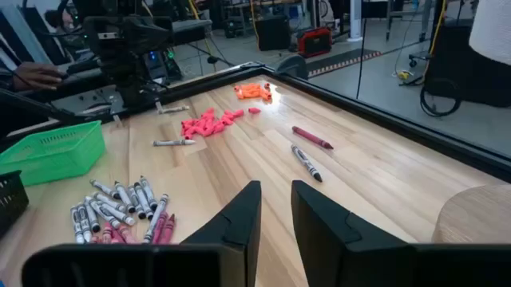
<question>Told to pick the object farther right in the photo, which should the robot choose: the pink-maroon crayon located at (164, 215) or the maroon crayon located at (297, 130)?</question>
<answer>the maroon crayon</answer>
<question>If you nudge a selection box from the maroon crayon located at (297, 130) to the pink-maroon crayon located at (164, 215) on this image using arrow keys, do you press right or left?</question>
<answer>left</answer>
